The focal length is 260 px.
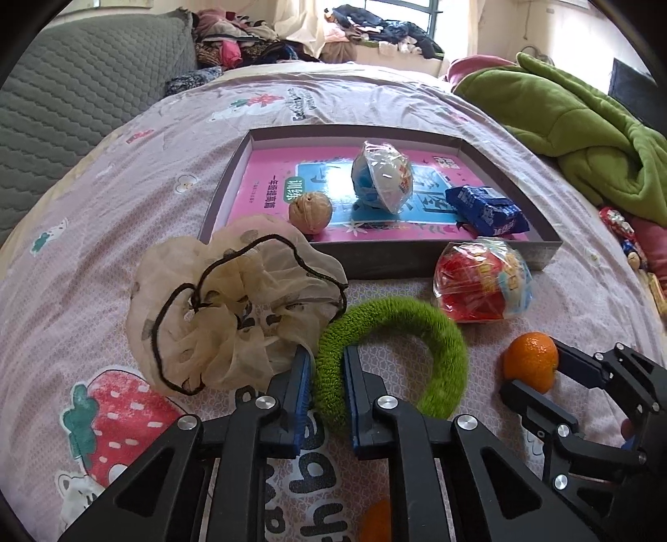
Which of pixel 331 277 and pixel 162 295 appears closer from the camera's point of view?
pixel 162 295

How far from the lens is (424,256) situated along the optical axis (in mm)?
155

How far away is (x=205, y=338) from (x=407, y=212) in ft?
0.615

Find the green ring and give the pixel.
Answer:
(442, 338)

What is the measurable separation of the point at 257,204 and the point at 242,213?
0.055 feet

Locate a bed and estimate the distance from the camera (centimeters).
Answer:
(125,175), 26.0 centimeters

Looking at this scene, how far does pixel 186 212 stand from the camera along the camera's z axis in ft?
0.688

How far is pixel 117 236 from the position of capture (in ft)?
0.606

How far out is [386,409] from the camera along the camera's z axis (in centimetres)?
7.4

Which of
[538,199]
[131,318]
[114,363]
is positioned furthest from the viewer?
[538,199]

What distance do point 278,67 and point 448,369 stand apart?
59.08 inches

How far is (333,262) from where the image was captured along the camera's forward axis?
0.126m

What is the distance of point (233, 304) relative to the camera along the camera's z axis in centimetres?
11.0

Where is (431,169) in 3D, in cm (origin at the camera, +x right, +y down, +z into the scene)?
(12.5, -14.2, 27.4)

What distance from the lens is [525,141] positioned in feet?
1.417

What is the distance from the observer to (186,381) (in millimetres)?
99

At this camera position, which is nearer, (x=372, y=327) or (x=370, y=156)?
(x=372, y=327)

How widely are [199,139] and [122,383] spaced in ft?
1.182

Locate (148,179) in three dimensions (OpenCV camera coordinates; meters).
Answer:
(-0.229, -0.135, 0.247)
